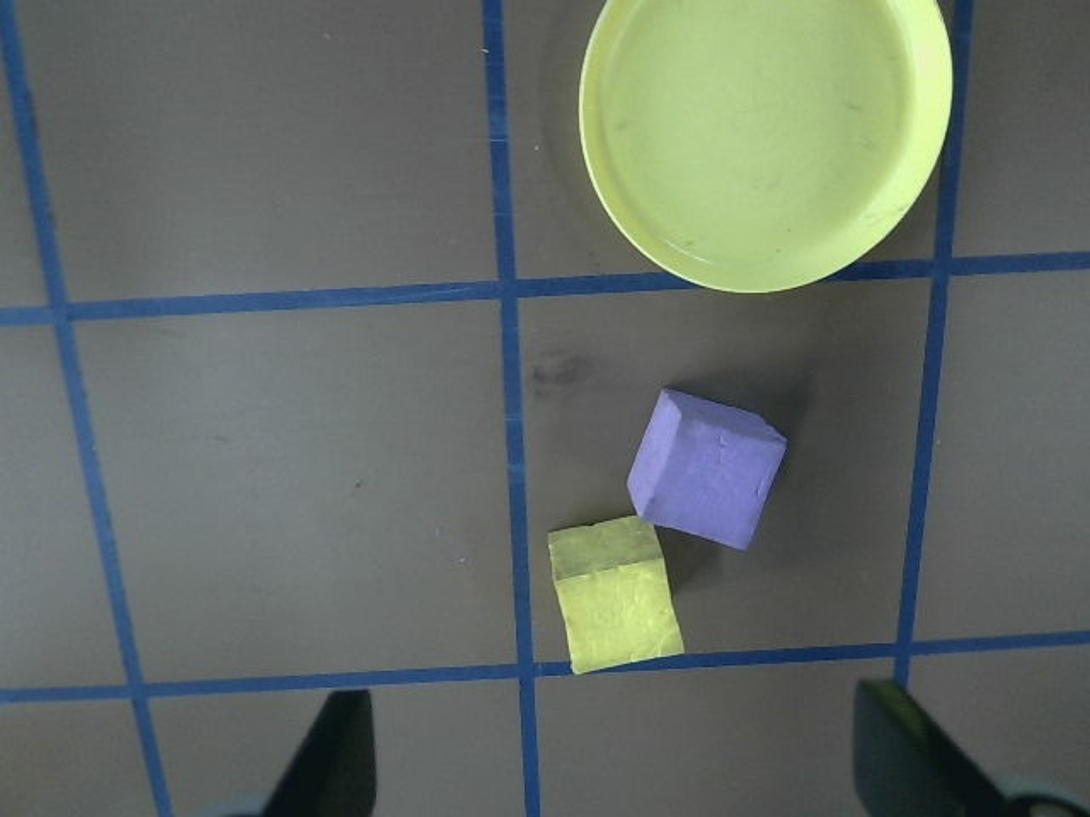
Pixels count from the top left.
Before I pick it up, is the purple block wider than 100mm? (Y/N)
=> N
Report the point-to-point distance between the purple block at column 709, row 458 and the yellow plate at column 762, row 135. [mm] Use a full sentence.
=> The actual distance between the purple block at column 709, row 458 and the yellow plate at column 762, row 135 is close to 171mm.
